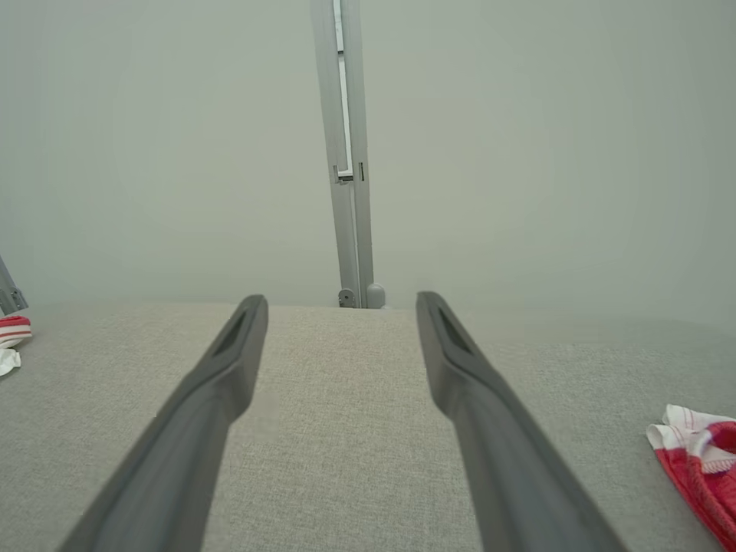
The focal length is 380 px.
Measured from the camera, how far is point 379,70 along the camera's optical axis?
64.5 centimetres

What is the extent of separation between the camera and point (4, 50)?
67.6 centimetres

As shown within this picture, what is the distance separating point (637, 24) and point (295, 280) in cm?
72.2

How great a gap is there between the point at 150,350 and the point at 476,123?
60.9cm

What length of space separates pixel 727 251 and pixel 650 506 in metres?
0.649

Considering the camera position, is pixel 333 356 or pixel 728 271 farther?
pixel 728 271

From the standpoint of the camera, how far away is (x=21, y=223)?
0.863 m

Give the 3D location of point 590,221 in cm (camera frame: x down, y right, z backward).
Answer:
(-9.6, 39.0, -70.6)

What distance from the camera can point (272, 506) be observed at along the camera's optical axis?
0.254 m

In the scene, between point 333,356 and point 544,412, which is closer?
point 544,412

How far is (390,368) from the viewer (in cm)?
38.0

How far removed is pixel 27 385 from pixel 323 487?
361mm

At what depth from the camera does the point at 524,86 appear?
0.629m

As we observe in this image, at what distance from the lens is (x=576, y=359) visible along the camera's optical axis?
392mm

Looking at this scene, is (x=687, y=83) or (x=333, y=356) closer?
(x=333, y=356)

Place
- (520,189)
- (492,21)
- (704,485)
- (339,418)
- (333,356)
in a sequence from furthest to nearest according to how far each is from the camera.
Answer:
(520,189) → (492,21) → (333,356) → (339,418) → (704,485)

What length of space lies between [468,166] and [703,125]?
353 millimetres

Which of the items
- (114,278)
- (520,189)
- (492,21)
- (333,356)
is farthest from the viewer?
(114,278)

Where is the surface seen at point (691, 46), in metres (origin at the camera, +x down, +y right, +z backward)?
(-0.336, 0.474, -0.576)

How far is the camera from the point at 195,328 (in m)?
0.468

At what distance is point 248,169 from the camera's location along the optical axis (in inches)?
29.02

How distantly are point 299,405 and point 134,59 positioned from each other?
731 mm

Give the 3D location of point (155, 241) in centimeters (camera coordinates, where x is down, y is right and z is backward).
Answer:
(-8.1, -49.7, -83.6)
